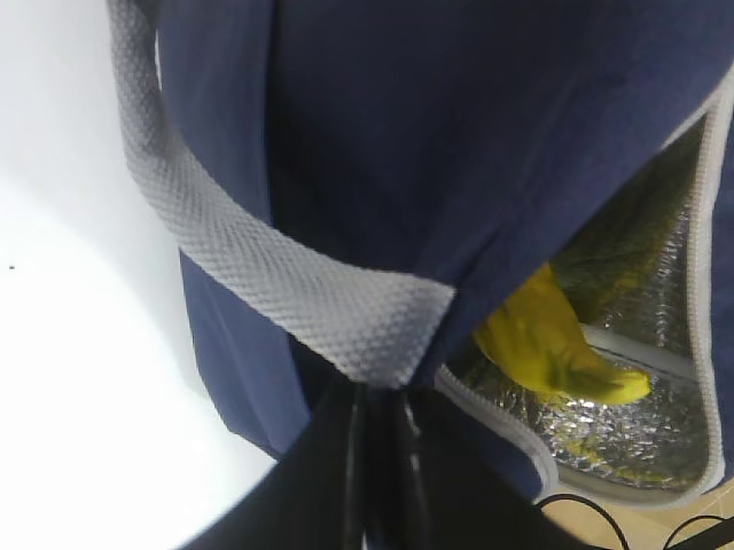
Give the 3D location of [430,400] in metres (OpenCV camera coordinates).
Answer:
(0.011, 0.025, 0.099)

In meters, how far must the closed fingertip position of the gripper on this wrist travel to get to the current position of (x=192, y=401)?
0.174

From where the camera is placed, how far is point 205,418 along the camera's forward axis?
0.271 meters

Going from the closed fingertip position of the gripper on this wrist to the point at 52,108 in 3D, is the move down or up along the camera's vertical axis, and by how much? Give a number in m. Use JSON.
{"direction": "up", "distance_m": 0.093}

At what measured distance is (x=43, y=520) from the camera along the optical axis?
247 mm

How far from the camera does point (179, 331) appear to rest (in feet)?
0.863

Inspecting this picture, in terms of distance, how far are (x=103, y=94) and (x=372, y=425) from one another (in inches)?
8.27

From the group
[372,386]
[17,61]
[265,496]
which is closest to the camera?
[265,496]

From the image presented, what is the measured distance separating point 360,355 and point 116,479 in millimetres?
211

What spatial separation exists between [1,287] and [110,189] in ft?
0.191

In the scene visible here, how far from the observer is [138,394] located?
10.17 inches

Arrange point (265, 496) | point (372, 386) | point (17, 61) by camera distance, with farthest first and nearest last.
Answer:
point (17, 61)
point (372, 386)
point (265, 496)

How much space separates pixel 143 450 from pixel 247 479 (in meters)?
0.052

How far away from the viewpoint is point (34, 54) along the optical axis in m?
0.231

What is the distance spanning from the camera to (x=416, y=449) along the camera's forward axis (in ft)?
0.273

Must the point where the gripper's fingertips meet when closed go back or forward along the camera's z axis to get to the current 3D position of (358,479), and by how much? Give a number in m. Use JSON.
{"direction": "back", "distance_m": 0.043}

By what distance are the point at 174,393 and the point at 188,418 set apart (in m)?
0.014

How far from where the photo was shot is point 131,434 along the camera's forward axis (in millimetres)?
259

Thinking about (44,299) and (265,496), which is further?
(44,299)

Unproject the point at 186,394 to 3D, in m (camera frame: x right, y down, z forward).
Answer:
(-0.085, 0.065, 0.267)

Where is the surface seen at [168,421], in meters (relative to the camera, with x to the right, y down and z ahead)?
(-0.093, 0.077, 0.265)

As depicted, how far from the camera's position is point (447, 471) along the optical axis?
0.077 metres

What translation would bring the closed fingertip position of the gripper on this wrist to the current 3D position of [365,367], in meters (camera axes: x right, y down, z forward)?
(-0.003, -0.012, -0.020)

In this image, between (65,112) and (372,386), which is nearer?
(372,386)

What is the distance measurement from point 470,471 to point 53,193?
224mm

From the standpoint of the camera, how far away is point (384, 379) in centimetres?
10.3
